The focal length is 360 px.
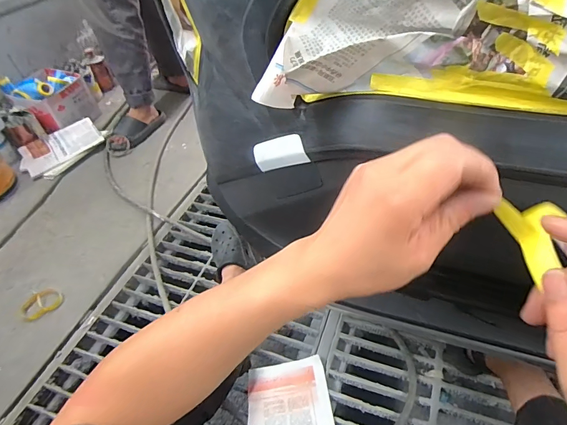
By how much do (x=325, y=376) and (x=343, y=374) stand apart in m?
0.04

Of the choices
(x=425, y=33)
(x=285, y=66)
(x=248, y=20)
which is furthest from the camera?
(x=248, y=20)

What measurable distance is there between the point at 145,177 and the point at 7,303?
1.668 ft

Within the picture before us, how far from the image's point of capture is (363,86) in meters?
0.32

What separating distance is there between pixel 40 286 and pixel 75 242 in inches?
6.09

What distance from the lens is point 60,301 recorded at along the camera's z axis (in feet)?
3.17

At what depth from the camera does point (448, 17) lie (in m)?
0.25

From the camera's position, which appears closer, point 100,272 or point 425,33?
point 425,33

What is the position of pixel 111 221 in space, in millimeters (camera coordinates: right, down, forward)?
(-506, 27, 1136)

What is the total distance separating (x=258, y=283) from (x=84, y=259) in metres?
0.95

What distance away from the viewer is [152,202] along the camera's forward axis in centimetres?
117.7

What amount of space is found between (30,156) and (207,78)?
49.03 inches

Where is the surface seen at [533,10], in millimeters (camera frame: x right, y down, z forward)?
(158, -128, 215)

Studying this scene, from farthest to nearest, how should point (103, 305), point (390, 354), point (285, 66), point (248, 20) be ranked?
point (103, 305) > point (390, 354) > point (248, 20) > point (285, 66)

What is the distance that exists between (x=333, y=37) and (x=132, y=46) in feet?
4.36

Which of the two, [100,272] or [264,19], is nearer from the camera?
[264,19]

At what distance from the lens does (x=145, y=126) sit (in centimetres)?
149.4

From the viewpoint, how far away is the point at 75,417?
0.946 ft

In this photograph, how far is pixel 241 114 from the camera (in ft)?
1.57

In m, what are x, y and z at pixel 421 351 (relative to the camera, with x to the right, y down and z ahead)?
(0.290, 0.290, 0.732)

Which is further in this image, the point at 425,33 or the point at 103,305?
the point at 103,305

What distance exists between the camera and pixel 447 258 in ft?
1.53

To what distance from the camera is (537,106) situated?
0.845 ft
